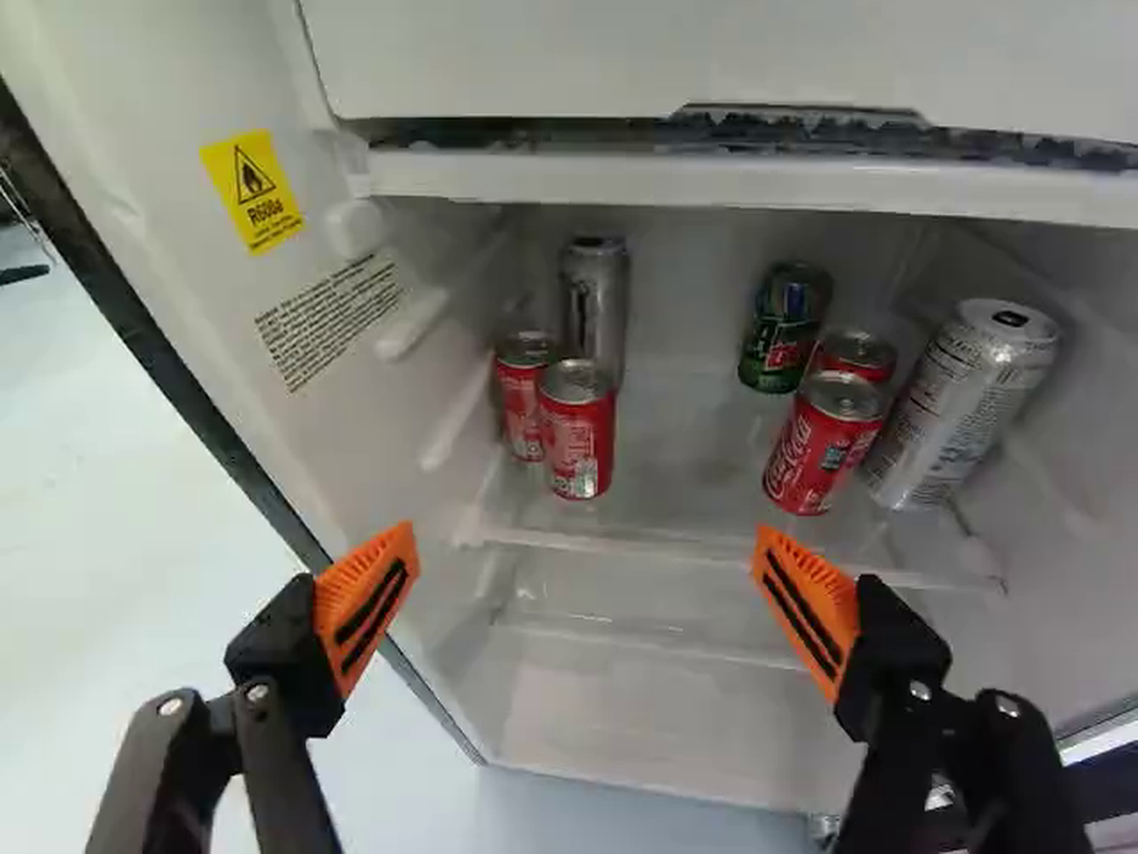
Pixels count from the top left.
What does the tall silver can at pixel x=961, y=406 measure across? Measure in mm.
66 mm.
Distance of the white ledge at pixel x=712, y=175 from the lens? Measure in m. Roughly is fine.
0.16 m.
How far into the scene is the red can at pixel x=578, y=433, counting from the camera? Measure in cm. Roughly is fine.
31 cm.
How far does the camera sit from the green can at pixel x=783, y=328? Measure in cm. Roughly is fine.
40 cm.
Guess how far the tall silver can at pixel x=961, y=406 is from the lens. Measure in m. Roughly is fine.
0.27 m.
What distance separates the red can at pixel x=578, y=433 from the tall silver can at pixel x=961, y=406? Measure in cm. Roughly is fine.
25 cm.
